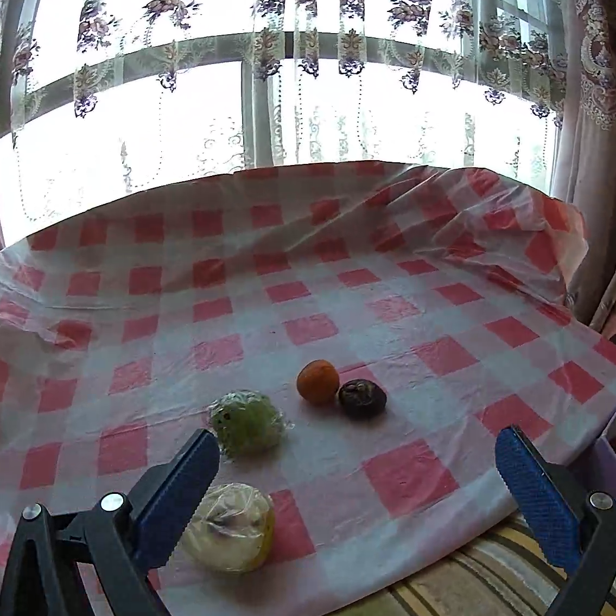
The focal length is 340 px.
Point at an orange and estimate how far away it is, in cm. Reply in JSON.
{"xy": [318, 378], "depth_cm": 28.3}
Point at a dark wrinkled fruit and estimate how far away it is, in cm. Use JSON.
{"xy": [361, 397], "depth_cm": 27.7}
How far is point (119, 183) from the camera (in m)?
0.495
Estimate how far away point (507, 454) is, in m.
0.095
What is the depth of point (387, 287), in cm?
49.2
